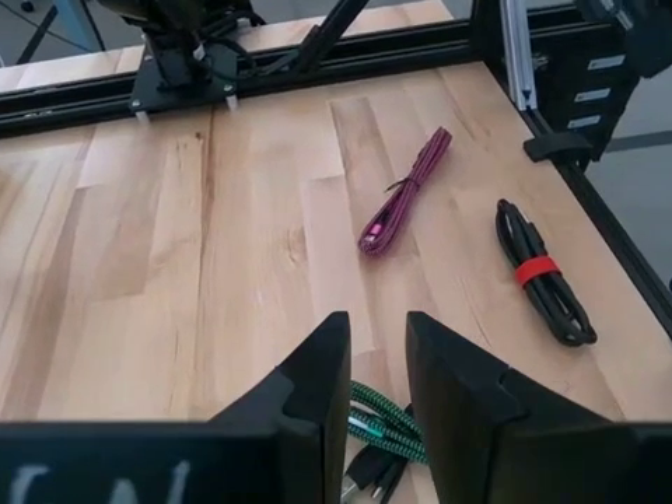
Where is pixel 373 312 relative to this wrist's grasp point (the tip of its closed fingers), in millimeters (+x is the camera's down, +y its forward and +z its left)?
(26, 235, -17)

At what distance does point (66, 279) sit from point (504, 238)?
373 mm

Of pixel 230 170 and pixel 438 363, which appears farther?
pixel 230 170

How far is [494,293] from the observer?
0.345 m

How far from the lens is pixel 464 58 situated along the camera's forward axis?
0.549 m

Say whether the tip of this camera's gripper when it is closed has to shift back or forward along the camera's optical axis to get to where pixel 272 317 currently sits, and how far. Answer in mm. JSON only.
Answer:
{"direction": "forward", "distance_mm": 241}

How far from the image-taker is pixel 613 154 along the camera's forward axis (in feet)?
5.163

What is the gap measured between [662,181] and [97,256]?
170.0cm

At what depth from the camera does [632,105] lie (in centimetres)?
173.6

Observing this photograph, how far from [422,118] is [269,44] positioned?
264 mm

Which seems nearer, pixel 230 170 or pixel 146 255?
pixel 146 255

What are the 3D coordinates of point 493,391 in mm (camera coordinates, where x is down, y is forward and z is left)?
(21, 67, -23)

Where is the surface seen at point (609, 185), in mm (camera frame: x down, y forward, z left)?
(-220, 1485, -907)

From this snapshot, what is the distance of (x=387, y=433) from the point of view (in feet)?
0.876

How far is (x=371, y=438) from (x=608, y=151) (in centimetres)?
168.3

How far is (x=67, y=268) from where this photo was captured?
0.402 meters

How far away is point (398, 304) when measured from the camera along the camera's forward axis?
347mm

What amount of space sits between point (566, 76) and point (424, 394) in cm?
60.5

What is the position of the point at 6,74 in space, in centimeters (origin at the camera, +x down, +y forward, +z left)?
(-24.7, 63.1, 46.0)

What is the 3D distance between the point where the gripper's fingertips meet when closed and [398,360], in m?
0.219

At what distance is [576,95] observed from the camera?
1.935 ft

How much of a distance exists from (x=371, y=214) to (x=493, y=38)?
0.942ft

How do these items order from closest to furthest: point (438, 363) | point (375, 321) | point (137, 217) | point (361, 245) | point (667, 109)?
point (438, 363) → point (375, 321) → point (361, 245) → point (137, 217) → point (667, 109)

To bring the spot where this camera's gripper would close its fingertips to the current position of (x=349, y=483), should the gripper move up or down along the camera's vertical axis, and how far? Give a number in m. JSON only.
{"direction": "down", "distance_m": 0.120}

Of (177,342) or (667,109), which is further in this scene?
(667,109)

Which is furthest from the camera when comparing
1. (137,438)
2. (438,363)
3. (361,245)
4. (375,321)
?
(361,245)

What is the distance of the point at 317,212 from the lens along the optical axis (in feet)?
1.364
